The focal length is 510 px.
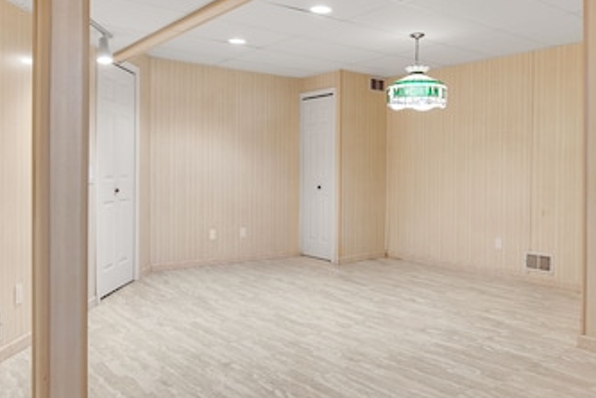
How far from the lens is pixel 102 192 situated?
17.2 ft

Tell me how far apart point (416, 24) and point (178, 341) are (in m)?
3.51

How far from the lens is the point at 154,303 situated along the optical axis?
511cm

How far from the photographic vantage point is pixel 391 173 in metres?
7.76

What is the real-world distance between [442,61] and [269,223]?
3.29m

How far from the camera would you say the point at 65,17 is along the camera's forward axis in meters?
2.18

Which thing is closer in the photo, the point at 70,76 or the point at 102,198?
the point at 70,76

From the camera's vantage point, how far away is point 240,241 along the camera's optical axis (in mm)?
7318

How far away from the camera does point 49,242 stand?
2.18 metres

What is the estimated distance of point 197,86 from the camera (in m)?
6.76

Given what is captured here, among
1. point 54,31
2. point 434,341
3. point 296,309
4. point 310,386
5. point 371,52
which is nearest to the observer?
point 54,31

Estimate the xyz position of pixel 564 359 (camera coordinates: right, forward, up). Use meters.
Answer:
(1.88, 3.68, -1.12)

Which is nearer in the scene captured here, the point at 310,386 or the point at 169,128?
the point at 310,386

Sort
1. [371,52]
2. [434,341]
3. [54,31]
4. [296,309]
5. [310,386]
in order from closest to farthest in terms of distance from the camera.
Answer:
[54,31] → [310,386] → [434,341] → [296,309] → [371,52]

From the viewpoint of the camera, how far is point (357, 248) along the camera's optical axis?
7448 millimetres

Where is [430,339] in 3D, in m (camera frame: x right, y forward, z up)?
(1.04, 4.11, -1.09)

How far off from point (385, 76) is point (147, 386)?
572 cm

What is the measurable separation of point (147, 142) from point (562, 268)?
200 inches

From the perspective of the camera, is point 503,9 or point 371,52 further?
point 371,52

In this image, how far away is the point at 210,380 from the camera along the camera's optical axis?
332 centimetres

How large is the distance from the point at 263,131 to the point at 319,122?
32.6 inches

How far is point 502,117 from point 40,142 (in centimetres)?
559

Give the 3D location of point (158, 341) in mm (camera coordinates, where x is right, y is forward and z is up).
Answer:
(-1083, 4051, -1091)
